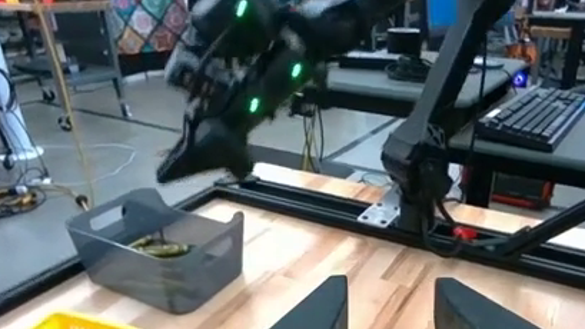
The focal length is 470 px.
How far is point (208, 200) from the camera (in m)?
0.81
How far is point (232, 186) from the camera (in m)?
0.84
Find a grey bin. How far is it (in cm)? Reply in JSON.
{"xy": [178, 282], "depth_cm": 52.3}
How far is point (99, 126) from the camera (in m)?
4.04
